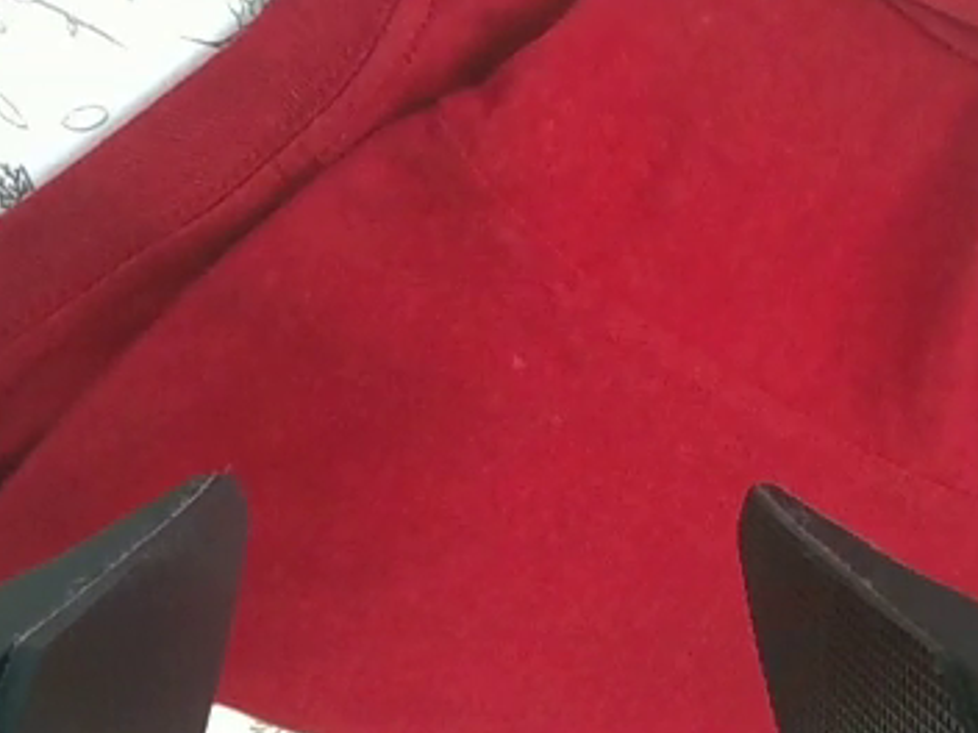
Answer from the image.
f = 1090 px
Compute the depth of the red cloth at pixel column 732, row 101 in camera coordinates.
21.6 cm
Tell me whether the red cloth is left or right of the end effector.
Right
